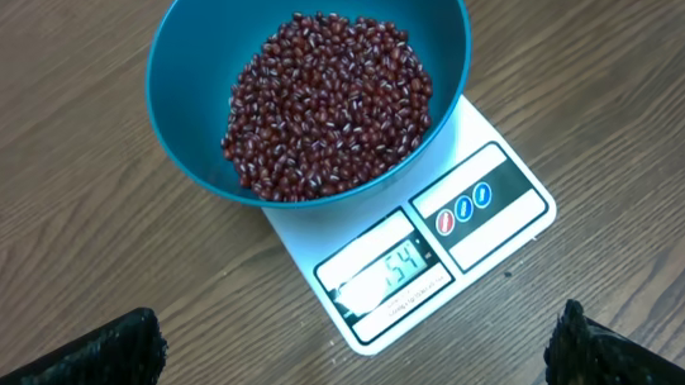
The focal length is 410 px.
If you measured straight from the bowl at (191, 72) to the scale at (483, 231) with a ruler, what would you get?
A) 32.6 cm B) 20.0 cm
B
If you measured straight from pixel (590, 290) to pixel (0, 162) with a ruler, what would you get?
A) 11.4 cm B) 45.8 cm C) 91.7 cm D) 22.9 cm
B
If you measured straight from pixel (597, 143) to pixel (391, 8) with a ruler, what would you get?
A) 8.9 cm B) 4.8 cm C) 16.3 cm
C
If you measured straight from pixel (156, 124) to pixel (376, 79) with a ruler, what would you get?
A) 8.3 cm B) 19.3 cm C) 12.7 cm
C
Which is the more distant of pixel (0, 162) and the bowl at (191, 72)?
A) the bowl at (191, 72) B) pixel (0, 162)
B
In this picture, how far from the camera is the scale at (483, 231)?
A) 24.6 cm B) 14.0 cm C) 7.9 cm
A
